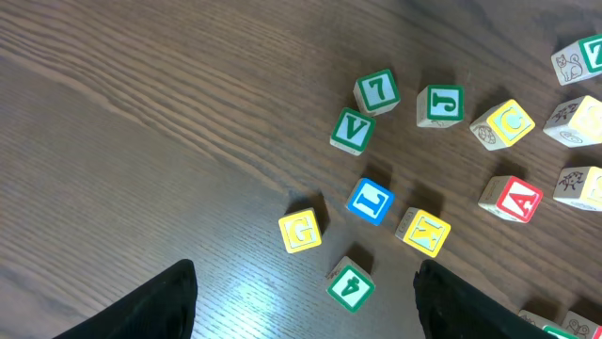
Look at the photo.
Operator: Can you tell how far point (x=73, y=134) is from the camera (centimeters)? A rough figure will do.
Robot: 31 centimeters
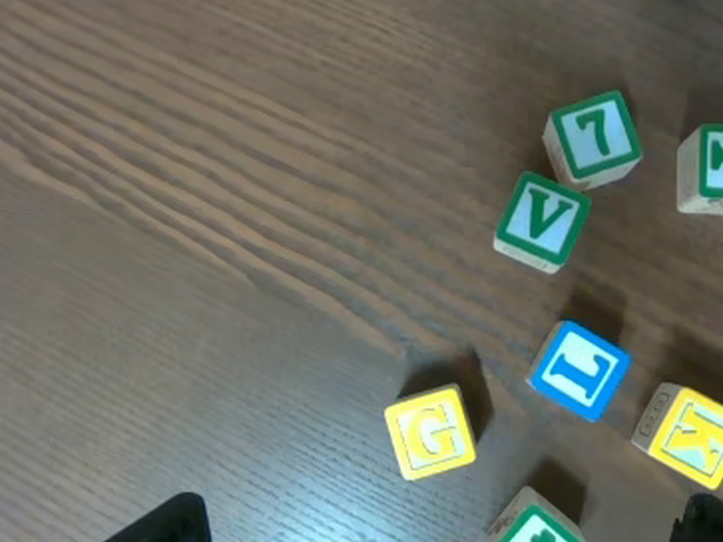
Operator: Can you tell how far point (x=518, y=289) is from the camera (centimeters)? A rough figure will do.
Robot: 28 centimeters
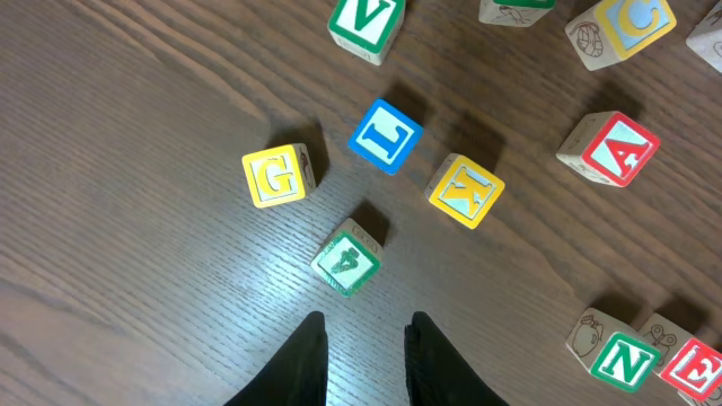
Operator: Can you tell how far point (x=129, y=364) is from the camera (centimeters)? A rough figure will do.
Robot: 26 centimeters
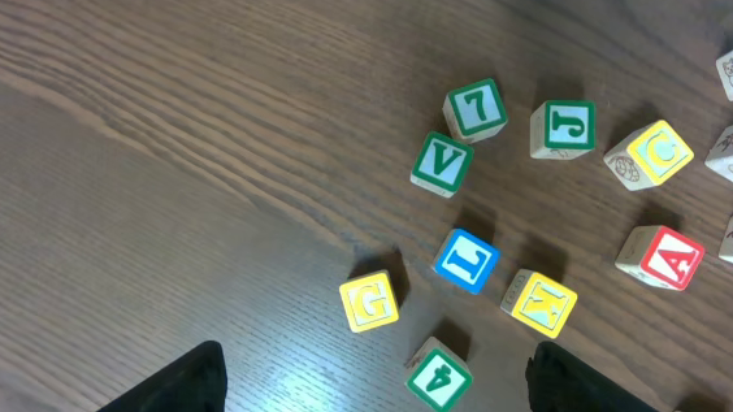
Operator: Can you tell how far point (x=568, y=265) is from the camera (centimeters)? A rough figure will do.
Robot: 28 centimeters
